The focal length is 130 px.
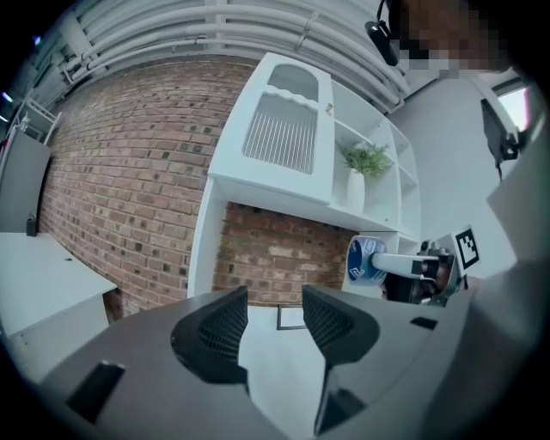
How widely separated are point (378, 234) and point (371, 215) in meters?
0.10

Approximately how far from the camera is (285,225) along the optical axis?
0.63 meters

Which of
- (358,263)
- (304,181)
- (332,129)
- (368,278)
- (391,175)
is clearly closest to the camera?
(368,278)

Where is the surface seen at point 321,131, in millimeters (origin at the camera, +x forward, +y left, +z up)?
(327, -138, 260)

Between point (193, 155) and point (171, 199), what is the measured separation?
0.785 ft

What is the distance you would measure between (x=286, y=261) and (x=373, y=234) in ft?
1.50

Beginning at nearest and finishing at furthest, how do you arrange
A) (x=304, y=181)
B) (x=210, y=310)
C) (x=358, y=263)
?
(x=210, y=310) → (x=358, y=263) → (x=304, y=181)

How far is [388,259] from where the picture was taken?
0.15 m

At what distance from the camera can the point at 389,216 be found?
46.4cm

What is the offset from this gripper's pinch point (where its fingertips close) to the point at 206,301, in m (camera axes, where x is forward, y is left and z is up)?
(-0.036, 0.055, -0.002)

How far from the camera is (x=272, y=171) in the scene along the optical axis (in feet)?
0.93

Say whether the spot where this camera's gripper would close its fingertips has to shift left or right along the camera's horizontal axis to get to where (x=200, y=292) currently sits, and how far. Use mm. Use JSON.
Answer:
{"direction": "left", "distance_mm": 213}

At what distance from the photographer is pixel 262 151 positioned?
28.8cm

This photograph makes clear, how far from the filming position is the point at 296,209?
437mm

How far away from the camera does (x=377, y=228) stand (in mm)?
463

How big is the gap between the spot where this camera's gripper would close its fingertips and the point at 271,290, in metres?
0.57

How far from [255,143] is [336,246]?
0.67m

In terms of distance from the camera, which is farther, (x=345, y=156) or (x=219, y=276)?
(x=219, y=276)

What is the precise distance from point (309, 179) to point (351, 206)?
0.24 m

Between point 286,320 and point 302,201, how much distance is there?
52.0 cm

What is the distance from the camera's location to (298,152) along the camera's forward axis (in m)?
0.31

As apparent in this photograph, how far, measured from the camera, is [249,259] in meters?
0.58

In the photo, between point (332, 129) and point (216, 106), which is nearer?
point (332, 129)

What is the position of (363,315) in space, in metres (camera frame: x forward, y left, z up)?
(0.052, -0.047, -0.051)

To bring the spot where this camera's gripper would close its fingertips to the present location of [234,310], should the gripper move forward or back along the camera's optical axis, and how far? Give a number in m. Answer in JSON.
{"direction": "back", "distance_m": 0.023}

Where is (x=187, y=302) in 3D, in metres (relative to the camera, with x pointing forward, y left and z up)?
(0.068, 0.058, -0.055)

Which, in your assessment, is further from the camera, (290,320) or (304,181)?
(290,320)
